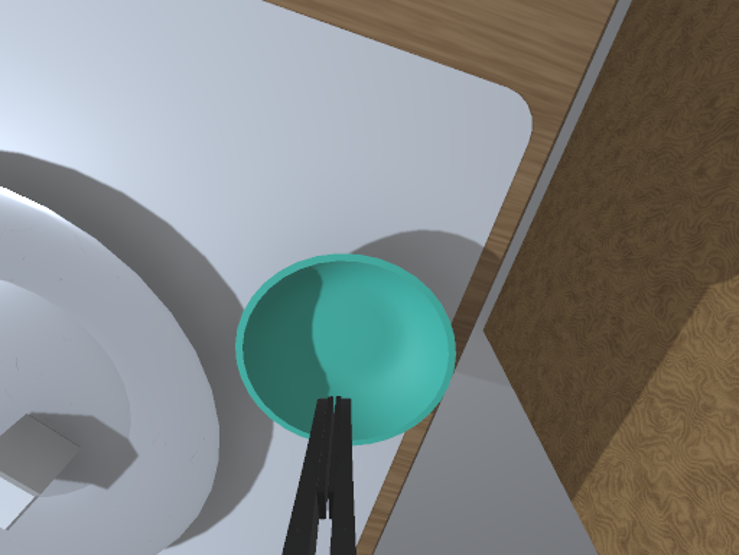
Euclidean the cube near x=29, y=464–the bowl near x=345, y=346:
0.157 m
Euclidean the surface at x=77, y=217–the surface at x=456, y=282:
0.167 m
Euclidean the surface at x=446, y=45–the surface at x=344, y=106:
0.044 m
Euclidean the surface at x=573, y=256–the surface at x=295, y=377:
0.608 m
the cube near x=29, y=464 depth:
0.196 m
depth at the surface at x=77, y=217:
0.181 m
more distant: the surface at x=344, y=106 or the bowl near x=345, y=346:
The bowl near x=345, y=346
